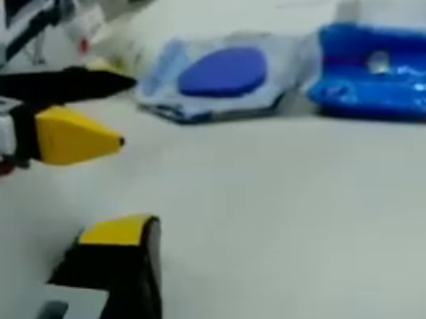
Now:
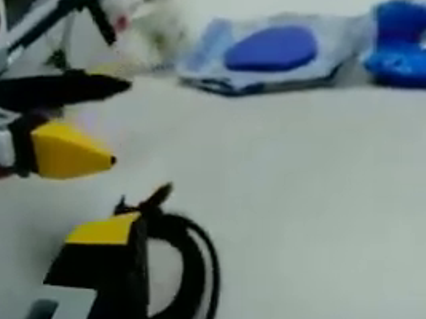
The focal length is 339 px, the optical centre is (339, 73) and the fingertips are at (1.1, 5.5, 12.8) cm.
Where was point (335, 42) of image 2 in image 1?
[284, 65]
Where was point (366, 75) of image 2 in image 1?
[310, 106]
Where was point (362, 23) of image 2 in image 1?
[309, 46]
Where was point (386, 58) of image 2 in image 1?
[332, 86]
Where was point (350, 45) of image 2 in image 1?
[297, 70]
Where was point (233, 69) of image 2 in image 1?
[186, 94]
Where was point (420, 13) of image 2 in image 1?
[367, 36]
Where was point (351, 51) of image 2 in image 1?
[295, 80]
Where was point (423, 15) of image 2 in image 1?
[371, 37]
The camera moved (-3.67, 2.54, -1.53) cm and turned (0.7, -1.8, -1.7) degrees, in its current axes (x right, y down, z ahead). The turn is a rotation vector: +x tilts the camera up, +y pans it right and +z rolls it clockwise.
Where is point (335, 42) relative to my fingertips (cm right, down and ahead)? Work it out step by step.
Match in image 1: (284, 65)
Lens distortion: small
Without the rotation = (284, 65) rotated by (-0.7, 1.8, 1.7) degrees = (295, 68)
Parallax in x = 295 - 335 = -40 px
Pixels from centre = 295 - 339 = -44 px
Depth = (focal length · move right - pixels from centre · move ahead) / parallax = (339 · (-3.67) - (-44) · (-1.53)) / (-40) = (-1244.13 - 67.32) / (-40) = -1311.45 / (-40) = 32.8 cm
Right of the camera = (x - centre x) · depth / focal length = (335 - 339) · 32.8 / 339 = -0.4 cm
Down from the camera = (y - centre y) · depth / focal length = (42 - 73) · 32.8 / 339 = -3.0 cm
Offset = (right, down, depth) - fingertips = (-0.4, -3.0, 32.8) - (1.1, 5.5, 12.8) = (-1.5, -8.5, 20.0) cm
Between the fingers? no
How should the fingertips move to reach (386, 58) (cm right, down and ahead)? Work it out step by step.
Match in image 1: (332, 86)
Lens distortion: small
Without the rotation = (332, 86) rotated by (-0.7, 1.8, 1.7) degrees = (342, 90)
Parallax in x = 342 - 386 = -44 px
Pixels from centre = 342 - 339 = 3 px
Depth = (focal length · move right - pixels from centre · move ahead) / parallax = (339 · (-3.67) - 3 · (-1.53)) / (-44) = (-1244.13 - (-4.59)) / (-44) = -1239.54 / (-44) = 28.2 cm
Right of the camera = (x - centre x) · depth / focal length = (386 - 339) · 28.2 / 339 = 3.9 cm
Down from the camera = (y - centre y) · depth / focal length = (58 - 73) · 28.2 / 339 = -1.2 cm
Offset = (right, down, depth) - fingertips = (3.9, -1.2, 28.2) - (1.1, 5.5, 12.8) = (2.8, -6.7, 15.4) cm
Between the fingers? no
